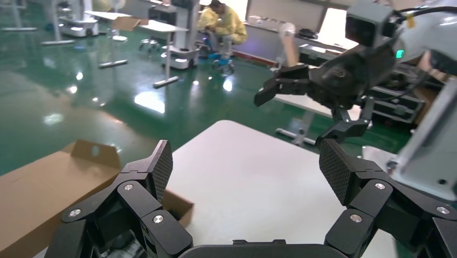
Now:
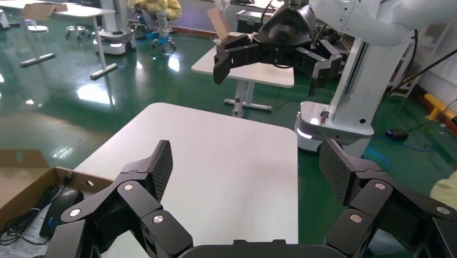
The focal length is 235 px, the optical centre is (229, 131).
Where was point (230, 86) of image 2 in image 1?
[284, 116]
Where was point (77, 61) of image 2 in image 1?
[144, 70]
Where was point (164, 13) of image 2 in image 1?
[230, 37]
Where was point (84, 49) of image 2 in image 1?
[152, 60]
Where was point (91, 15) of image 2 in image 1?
[167, 31]
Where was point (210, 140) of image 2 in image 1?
[283, 171]
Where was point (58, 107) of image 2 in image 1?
[120, 108]
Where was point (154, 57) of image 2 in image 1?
[210, 77]
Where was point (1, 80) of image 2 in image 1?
[80, 77]
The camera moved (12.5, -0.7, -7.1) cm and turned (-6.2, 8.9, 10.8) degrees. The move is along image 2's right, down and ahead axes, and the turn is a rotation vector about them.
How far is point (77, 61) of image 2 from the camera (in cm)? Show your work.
Same point in image 1: (144, 70)
Lens distortion: small
Without the rotation = (144, 70) rotated by (6.2, -8.9, -10.8) degrees = (82, 59)
Parallax in x = 82 − 77 = 5 px, too small to triangulate
Depth by eye ≈ 316.4 cm
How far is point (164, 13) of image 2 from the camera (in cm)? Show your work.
Same point in image 1: (230, 37)
Lens distortion: small
Without the rotation = (230, 37) rotated by (6.2, -8.9, -10.8) degrees = (171, 9)
Parallax in x = 171 − 164 = 7 px, too small to triangulate
Depth by eye ≈ 341.9 cm
